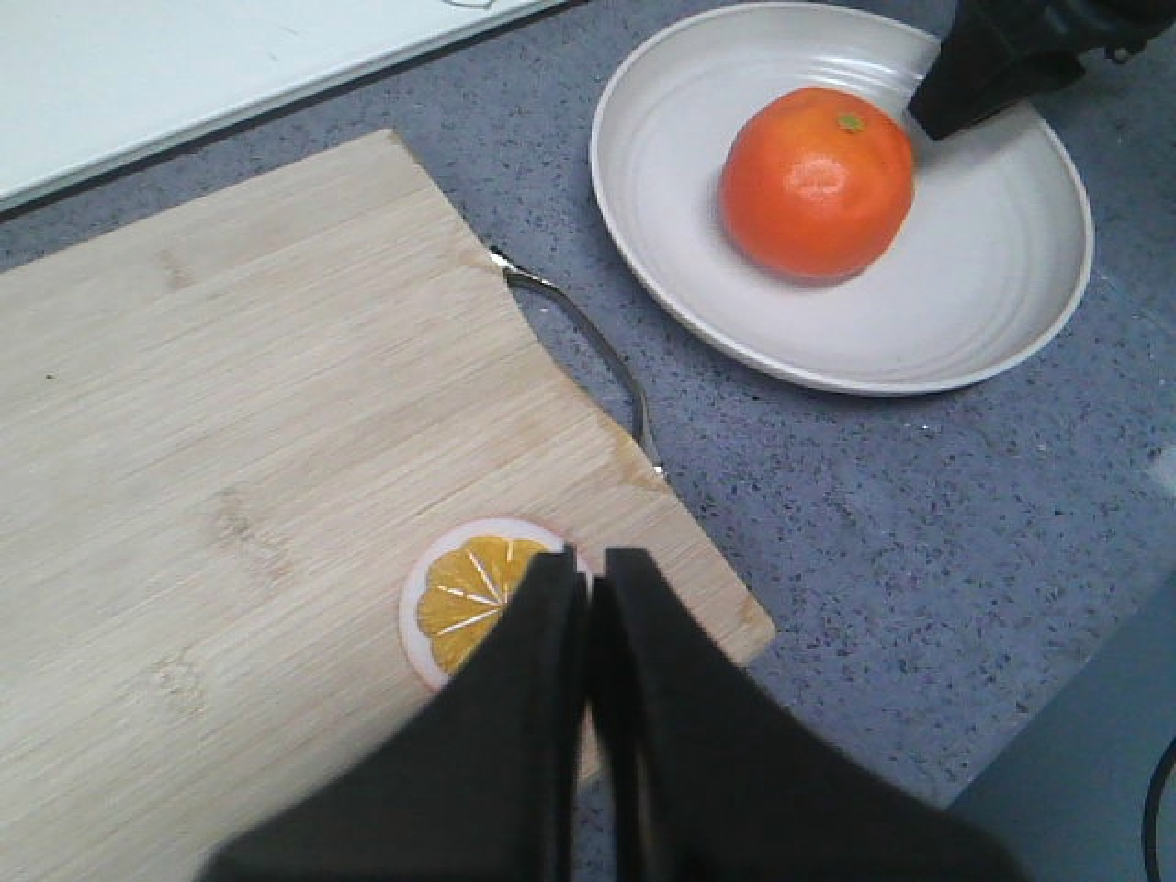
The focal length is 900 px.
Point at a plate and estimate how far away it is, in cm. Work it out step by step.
Position in the image: (982, 276)
Edge pixels: (633, 54), (1039, 348)
Size in the image = sqrt((1039 - 633)^2 + (348 - 54)^2) = 501 px
Actual size: about 19.6 cm
Depth = focal length * actual size / size in the image = 900 * 19.6 / 501 = 35.2 cm
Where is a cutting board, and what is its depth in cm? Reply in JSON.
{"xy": [287, 377], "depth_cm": 29.4}
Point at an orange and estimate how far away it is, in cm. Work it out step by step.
Position in the image: (818, 173)
Edge pixels: (774, 269), (860, 98)
Size in the image = sqrt((860 - 774)^2 + (269 - 98)^2) = 191 px
Actual size: about 6.9 cm
Depth = focal length * actual size / size in the image = 900 * 6.9 / 191 = 32.5 cm
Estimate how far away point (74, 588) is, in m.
0.255
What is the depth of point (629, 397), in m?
0.320
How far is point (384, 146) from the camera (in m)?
0.347
